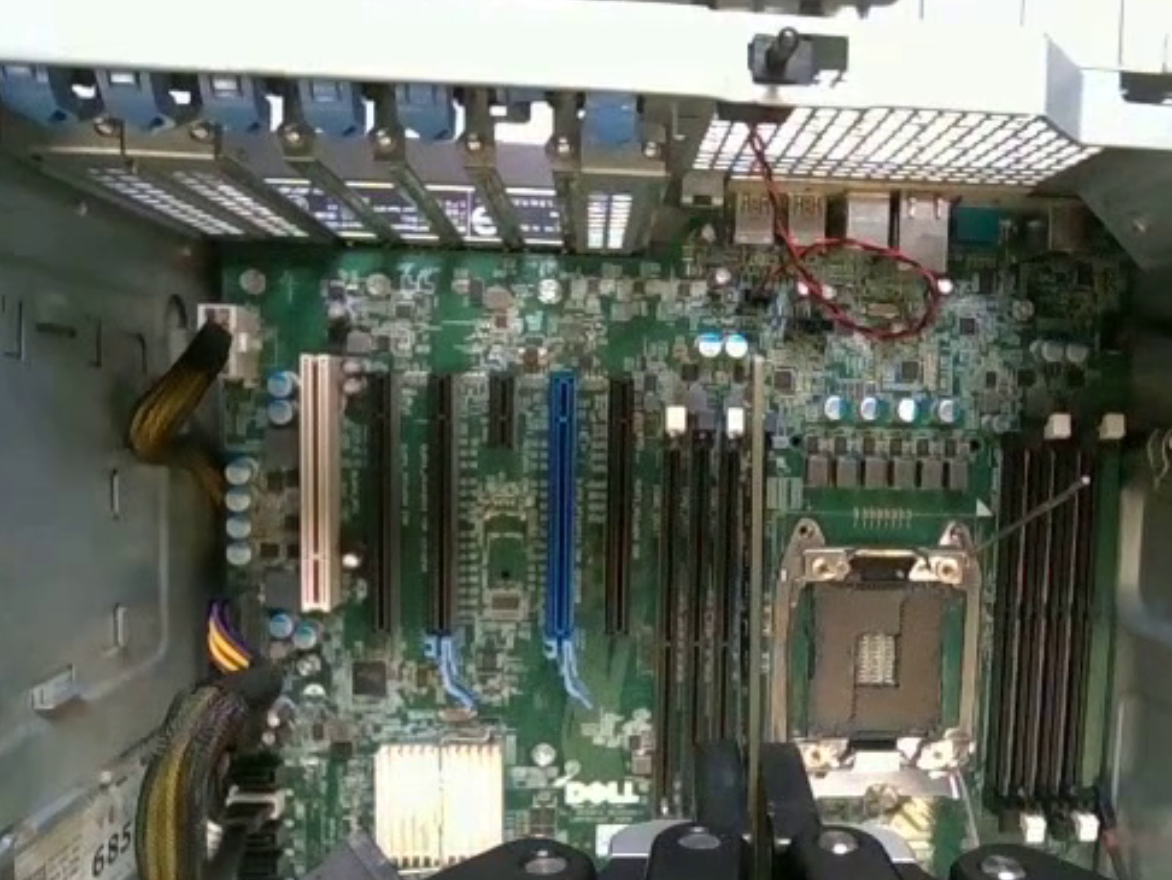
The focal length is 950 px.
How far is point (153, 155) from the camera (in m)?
0.214
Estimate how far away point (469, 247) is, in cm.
32.5
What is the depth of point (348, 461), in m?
0.327
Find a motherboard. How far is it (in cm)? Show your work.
Location: (577, 521)
Endpoints: (227, 577), (1113, 530)
Size in the image = sqrt((1113 - 227)^2 + (577 - 530)^2) = 887 px
Physical size ≈ 32.1 cm
Depth = focal length * physical size / size in the image = 950 * 32.1 / 887 = 34.4 cm
